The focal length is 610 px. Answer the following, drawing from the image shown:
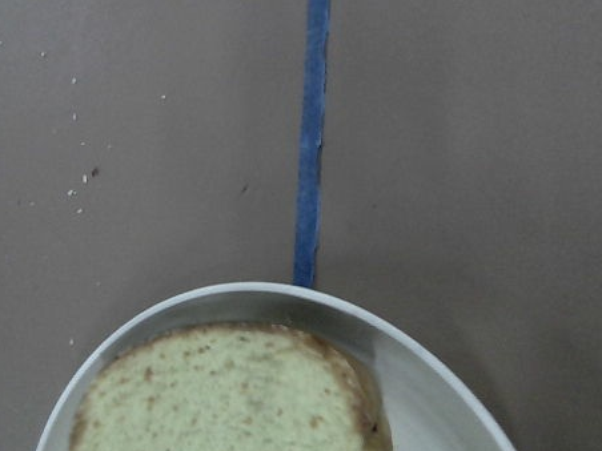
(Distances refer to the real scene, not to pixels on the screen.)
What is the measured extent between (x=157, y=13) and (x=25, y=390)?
192 mm

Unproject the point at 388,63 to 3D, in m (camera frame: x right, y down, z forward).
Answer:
(0.034, -0.064, 0.242)

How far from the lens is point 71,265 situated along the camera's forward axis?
0.951ft

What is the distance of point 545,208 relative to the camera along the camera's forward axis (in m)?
0.216

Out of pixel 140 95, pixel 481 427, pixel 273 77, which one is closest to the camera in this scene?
pixel 481 427

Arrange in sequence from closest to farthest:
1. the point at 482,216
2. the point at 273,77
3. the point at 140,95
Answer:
1. the point at 482,216
2. the point at 273,77
3. the point at 140,95

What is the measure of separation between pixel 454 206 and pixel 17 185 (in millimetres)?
218

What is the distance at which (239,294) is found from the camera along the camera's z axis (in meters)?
0.226

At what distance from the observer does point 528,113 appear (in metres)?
0.222

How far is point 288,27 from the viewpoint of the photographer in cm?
26.0

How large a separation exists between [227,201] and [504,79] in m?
0.120

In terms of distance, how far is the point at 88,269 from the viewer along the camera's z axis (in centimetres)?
28.6

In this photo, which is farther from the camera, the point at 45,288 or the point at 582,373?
the point at 45,288

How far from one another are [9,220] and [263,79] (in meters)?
0.154

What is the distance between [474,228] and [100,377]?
14.8cm

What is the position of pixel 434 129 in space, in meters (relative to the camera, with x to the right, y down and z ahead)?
(0.050, -0.036, 0.233)

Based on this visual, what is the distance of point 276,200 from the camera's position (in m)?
0.254

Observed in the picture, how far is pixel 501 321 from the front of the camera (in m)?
0.218

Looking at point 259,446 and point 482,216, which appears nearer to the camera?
point 259,446

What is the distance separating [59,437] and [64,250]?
0.086 metres

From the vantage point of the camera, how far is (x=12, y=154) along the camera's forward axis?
31.3 cm

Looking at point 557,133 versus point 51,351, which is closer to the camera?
point 557,133

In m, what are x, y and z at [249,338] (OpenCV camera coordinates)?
(-0.018, 0.039, 0.213)
